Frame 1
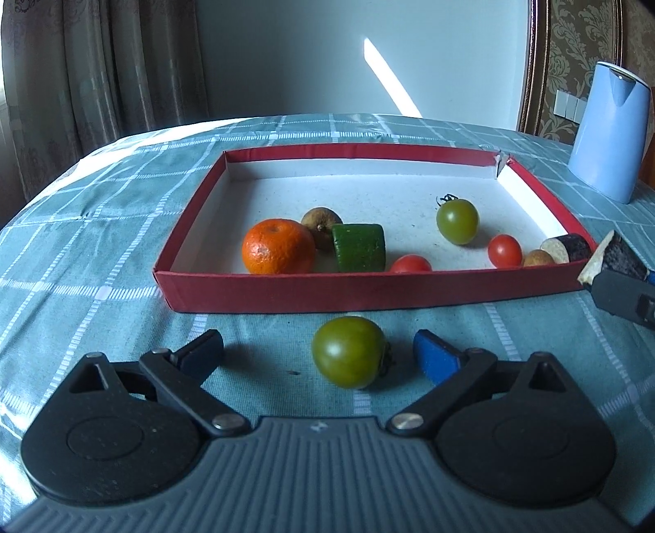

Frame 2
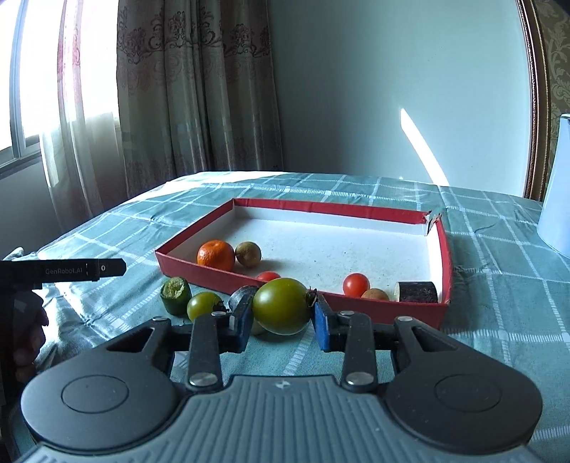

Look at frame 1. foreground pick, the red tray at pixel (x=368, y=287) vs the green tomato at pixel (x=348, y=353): The green tomato.
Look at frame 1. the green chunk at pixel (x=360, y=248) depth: 17.5 cm.
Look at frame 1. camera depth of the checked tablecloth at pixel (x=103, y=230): 24.6 cm.
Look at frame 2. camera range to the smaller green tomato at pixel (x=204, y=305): 21.8 cm.
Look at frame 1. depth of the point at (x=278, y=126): 48.1 cm.
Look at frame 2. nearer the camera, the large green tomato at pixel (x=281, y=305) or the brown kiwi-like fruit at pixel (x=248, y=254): The large green tomato.
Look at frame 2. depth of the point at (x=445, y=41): 67.6 cm.
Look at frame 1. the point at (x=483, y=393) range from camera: 7.8 cm.
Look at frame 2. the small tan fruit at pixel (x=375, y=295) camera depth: 21.6 cm.
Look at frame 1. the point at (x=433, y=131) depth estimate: 47.8 cm.
